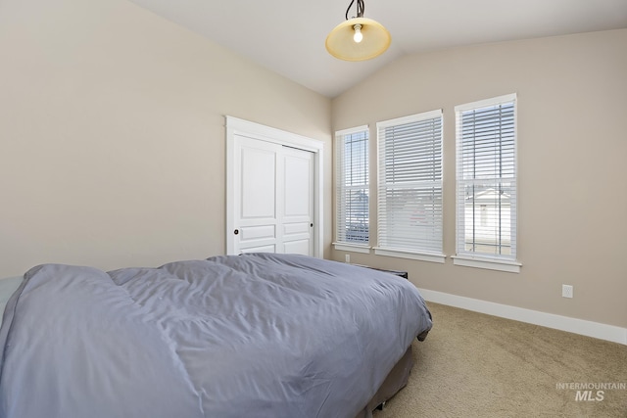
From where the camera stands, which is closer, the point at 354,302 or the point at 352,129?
the point at 354,302

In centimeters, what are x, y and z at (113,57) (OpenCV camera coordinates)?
(-159, -121, 225)

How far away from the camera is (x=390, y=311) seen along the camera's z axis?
1547mm

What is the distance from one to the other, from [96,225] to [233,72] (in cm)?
200

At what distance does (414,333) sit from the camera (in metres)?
1.75

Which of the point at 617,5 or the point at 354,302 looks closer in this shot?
the point at 354,302

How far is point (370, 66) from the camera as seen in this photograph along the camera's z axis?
3.66 meters

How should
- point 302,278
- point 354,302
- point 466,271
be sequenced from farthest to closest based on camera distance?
1. point 466,271
2. point 302,278
3. point 354,302

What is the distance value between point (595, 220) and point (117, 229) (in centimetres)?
403

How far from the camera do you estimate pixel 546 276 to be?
2688 mm

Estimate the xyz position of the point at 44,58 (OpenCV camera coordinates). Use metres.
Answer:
(-1.86, -1.04, 1.96)

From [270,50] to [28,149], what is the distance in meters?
2.32

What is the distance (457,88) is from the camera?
3172mm

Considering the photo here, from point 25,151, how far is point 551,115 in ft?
13.9

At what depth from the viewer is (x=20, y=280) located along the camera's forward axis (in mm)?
1372

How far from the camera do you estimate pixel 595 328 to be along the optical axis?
246 centimetres

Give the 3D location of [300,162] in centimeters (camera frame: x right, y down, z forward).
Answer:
(-18, -64, 395)

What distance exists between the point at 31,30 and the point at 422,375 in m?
3.51

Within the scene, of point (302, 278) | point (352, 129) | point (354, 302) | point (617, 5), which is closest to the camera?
point (354, 302)

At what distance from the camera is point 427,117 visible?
3377 mm

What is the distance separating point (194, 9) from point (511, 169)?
3348 millimetres

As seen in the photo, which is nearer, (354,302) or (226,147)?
(354,302)

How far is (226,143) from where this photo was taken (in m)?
3.00
